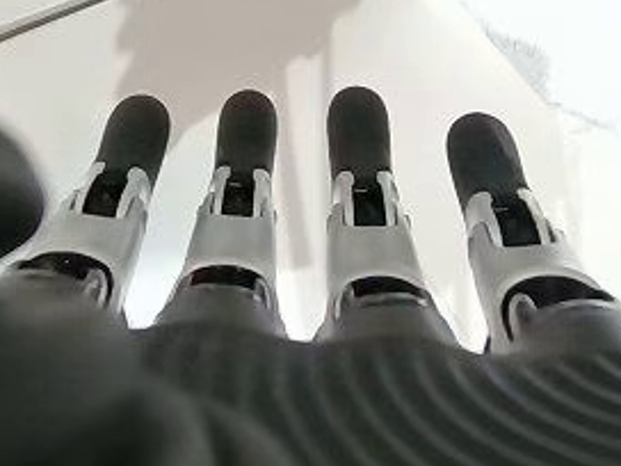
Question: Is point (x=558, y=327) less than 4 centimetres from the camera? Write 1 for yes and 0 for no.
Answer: 0

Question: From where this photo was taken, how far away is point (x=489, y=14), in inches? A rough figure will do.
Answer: 21 inches, roughly.

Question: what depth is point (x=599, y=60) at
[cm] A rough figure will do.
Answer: I'd estimate 54 centimetres.

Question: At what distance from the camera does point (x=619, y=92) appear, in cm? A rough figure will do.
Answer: Somewhere near 55 centimetres.

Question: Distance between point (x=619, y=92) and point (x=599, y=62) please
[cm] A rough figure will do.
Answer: I get 3 centimetres.

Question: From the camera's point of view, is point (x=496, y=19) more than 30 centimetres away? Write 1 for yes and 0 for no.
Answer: 1

